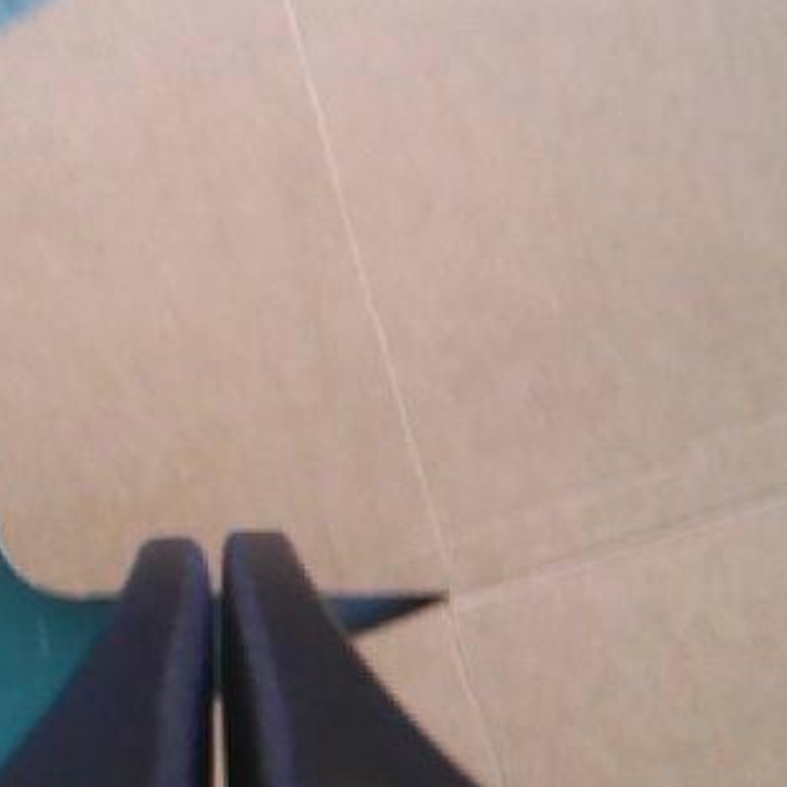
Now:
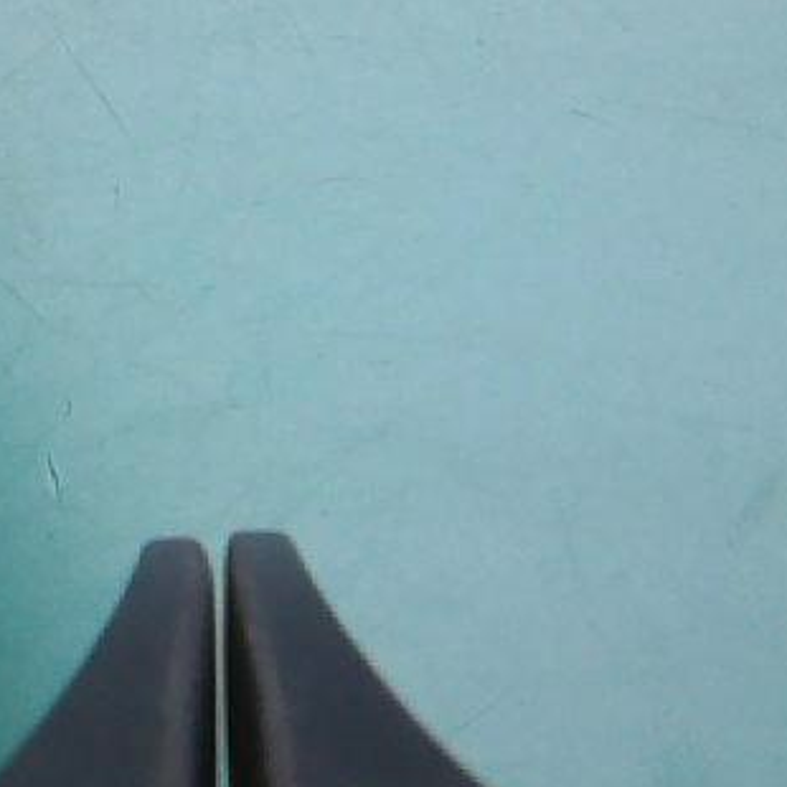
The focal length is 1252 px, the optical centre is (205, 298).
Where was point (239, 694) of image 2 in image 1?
on the gripper
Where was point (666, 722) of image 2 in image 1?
out of view
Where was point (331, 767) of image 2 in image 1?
on the gripper
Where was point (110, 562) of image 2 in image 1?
hidden
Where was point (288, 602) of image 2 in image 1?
on the gripper
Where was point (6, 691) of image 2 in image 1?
out of view
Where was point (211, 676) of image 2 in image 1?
on the gripper
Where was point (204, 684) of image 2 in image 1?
on the gripper
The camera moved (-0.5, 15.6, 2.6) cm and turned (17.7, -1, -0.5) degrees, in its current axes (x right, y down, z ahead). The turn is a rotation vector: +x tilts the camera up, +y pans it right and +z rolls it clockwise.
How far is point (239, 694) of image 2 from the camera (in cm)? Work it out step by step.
In image 1: it moves with the camera, so can't triangulate
Depth by eye ≈ 9.6 cm
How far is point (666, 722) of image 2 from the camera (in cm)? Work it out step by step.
In image 1: out of view, so can't triangulate
Depth by eye ≈ 23.7 cm
